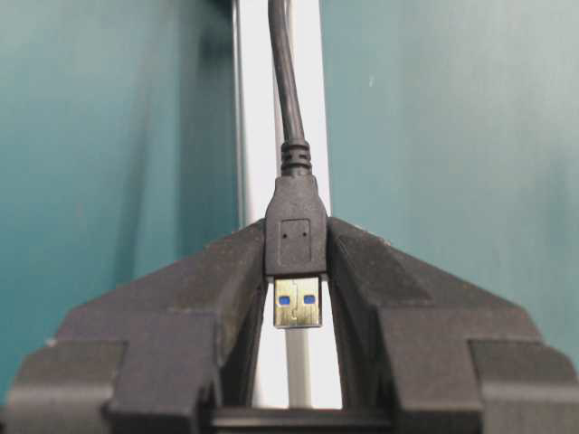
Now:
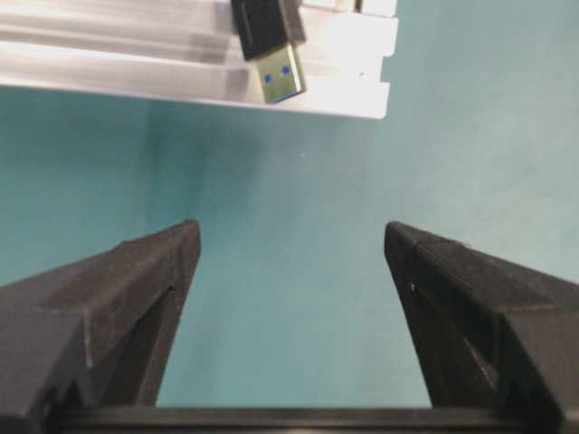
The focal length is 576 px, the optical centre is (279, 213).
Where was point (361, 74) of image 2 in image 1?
out of view
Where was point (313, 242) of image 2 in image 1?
out of view
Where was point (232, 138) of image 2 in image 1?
out of view
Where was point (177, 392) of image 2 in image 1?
out of view
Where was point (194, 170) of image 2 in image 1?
out of view
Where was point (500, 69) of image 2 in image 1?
out of view
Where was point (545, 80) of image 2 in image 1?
out of view
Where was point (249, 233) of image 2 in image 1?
out of view
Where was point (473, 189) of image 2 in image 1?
out of view
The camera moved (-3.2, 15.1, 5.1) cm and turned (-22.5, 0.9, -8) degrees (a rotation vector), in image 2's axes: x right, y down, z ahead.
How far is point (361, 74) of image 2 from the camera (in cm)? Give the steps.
Match in image 1: out of view, so can't triangulate
Depth by eye: about 17.1 cm
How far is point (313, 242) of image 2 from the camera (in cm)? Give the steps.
Match in image 1: out of view, so can't triangulate
Depth by eye: about 20.8 cm
